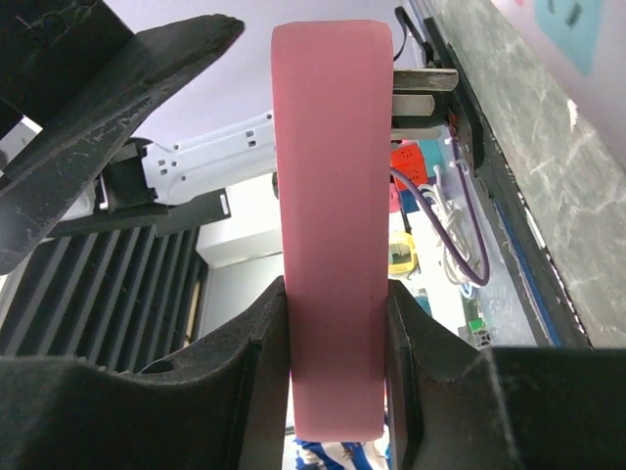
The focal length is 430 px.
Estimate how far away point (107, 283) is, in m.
3.251
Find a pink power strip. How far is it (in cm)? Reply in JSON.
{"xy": [334, 54], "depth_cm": 10.2}
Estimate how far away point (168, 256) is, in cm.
388.3
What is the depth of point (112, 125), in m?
0.125
